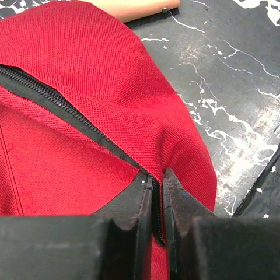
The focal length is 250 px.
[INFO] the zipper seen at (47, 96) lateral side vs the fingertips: left
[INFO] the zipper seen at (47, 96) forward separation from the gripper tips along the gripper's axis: 3 cm
